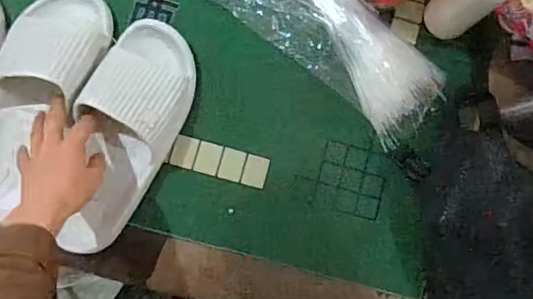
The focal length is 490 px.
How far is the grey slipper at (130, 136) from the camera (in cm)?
59.5
